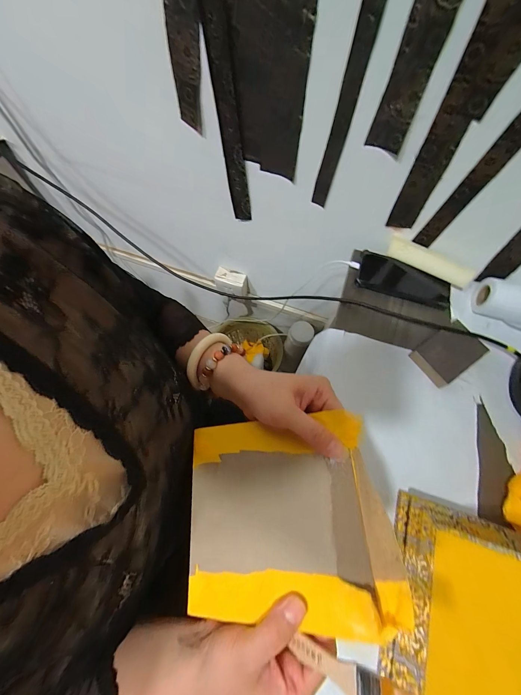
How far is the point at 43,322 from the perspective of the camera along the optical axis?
185mm

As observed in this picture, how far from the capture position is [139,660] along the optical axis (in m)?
0.252

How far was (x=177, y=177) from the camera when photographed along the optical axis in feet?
1.891

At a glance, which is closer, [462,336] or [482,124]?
[482,124]

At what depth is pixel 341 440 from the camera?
0.240 metres

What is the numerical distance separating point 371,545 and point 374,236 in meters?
0.487

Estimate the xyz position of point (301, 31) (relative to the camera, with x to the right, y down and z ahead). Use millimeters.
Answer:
(47, -364, 310)

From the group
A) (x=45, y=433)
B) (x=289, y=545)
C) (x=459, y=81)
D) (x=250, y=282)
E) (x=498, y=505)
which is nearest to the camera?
(x=45, y=433)

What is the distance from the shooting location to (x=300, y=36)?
31.3 centimetres

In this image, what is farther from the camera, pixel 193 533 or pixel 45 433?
pixel 193 533

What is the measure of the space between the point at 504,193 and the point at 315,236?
0.955 ft

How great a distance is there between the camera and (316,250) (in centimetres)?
58.9

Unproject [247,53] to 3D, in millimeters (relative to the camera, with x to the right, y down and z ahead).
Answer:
(-17, -386, 354)

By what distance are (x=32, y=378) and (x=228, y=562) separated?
227mm

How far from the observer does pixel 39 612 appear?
175mm

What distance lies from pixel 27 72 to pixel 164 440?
0.713 m

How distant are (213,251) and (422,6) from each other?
568 millimetres

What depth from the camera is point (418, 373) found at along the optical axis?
17.26 inches

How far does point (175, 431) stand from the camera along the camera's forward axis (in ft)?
0.903

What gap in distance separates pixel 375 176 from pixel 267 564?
20.44 inches

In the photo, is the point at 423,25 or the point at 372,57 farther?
the point at 372,57

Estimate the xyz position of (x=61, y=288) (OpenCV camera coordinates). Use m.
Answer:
(-0.147, -0.043, 0.198)

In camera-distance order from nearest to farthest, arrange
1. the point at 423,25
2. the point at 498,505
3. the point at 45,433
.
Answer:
the point at 45,433
the point at 423,25
the point at 498,505
